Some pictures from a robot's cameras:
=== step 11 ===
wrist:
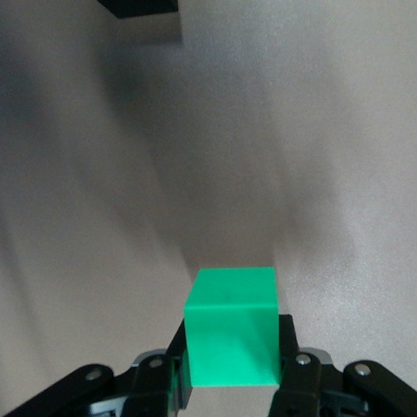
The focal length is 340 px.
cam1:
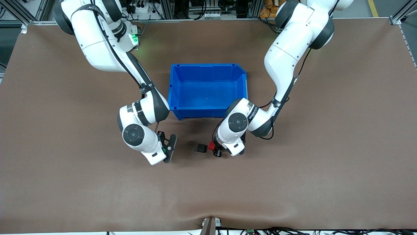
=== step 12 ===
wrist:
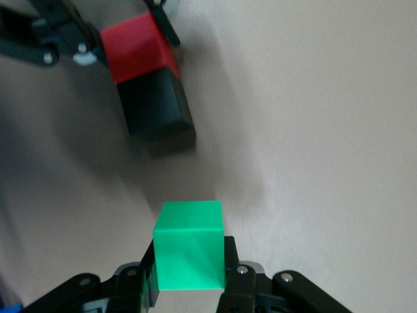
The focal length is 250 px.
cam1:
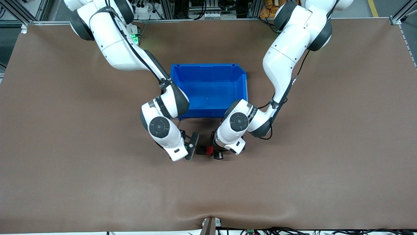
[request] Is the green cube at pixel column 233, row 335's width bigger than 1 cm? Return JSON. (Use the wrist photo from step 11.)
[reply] {"answer": true}
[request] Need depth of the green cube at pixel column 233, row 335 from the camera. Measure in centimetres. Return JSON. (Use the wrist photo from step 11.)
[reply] {"answer_cm": 12.4}
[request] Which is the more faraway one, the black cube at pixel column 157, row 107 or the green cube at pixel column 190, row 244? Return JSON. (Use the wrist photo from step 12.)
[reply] {"answer": "black cube"}
